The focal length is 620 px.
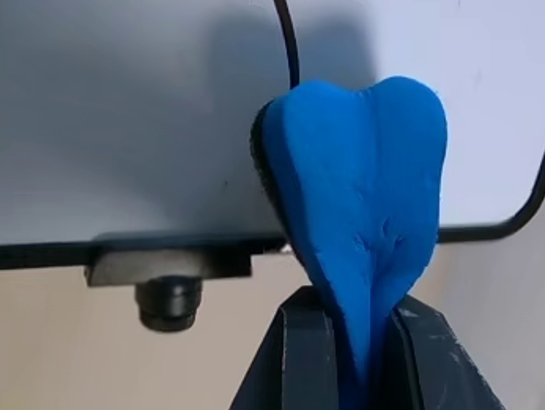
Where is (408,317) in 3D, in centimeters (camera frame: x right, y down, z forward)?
(2.4, 2.0, 10.8)

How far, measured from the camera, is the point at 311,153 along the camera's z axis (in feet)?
0.35

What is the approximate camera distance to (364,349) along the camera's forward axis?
0.362 ft

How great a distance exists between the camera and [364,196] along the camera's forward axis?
11.1 centimetres

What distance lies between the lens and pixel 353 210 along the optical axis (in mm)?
110

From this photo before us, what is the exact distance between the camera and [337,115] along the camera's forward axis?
0.11 metres

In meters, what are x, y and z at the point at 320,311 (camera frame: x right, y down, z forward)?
(0.009, 0.019, 0.110)

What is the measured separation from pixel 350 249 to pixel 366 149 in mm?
18

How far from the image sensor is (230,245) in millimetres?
139

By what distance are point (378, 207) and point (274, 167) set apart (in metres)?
0.02

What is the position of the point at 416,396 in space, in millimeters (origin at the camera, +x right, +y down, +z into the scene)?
(22, 29, 90)

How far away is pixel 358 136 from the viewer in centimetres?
11.0

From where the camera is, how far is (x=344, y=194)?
11.0cm

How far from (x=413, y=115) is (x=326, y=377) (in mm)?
49

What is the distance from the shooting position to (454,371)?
3.72 inches
